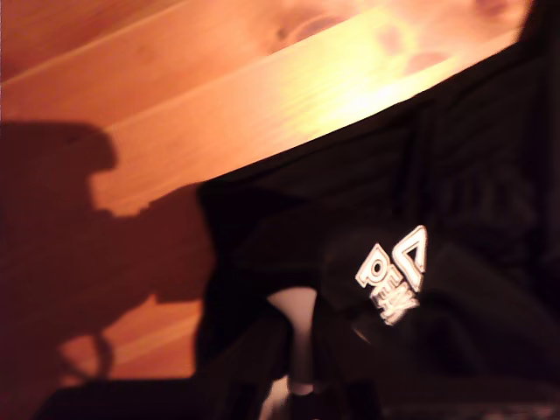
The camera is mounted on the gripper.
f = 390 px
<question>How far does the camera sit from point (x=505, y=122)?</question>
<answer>Depth: 260mm.</answer>
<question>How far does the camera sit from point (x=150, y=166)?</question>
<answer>Depth: 255mm.</answer>
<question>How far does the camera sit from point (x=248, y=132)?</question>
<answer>Depth: 255mm.</answer>
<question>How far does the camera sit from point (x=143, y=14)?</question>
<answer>Depth: 237mm.</answer>
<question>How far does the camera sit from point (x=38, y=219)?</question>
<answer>Depth: 256mm.</answer>
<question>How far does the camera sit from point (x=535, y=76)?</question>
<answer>Depth: 257mm.</answer>
